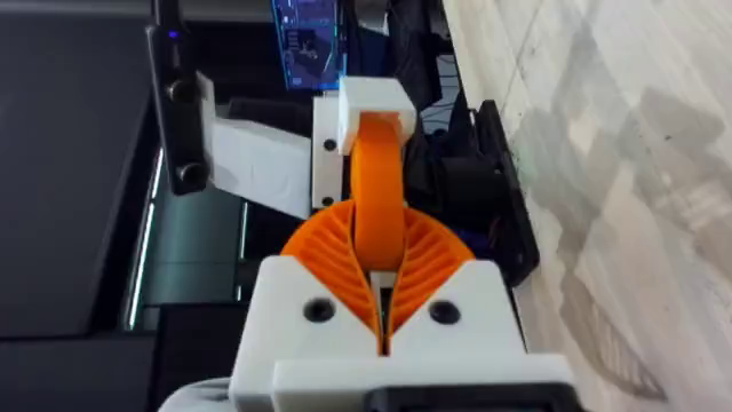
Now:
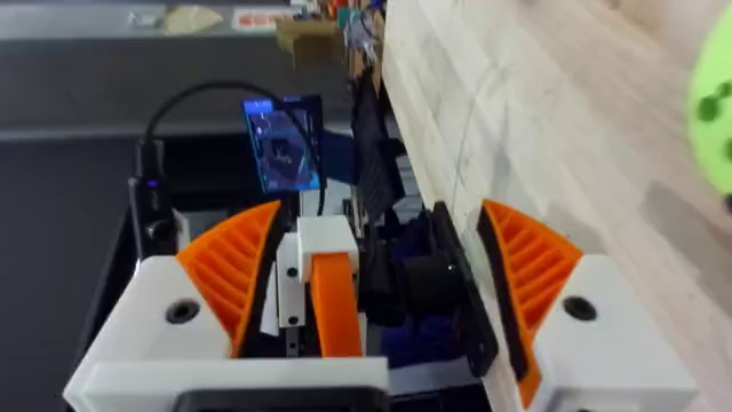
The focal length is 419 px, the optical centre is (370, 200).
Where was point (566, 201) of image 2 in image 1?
[674, 92]
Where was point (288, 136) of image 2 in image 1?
[316, 28]
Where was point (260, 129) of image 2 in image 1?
[286, 18]
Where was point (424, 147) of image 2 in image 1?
[477, 37]
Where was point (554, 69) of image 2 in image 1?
out of view
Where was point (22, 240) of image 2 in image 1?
[48, 119]
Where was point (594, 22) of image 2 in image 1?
out of view
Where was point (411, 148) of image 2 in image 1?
[459, 39]
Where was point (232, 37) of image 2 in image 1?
out of view
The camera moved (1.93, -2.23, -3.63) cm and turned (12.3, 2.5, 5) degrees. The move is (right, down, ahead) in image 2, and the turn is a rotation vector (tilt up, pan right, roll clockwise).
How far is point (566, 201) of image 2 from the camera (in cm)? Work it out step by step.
In image 1: (674, 92)
Lens distortion: small
With the camera's turn undone = (674, 92) rotated by (-12.3, -2.5, -5) degrees = (631, 163)
Shift in x = 631 - 566 = 65 px
Pixels from centre = 631 - 370 = 261 px
Depth = (focal length * move right - pixels from centre * move ahead) / shift = (419 * 1.93 - 261 * (-3.63)) / 65 = (808.67 - (-947.43)) / 65 = 1756.1 / 65 = 27.0 cm
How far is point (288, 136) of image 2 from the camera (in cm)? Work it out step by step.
In image 1: (316, 28)
Lens distortion: small
With the camera's turn undone = (316, 28) rotated by (-12.3, -2.5, -5) degrees = (291, 131)
Shift in y = 131 - 136 = -5 px, too small to triangulate
Depth by eye: about 213.9 cm
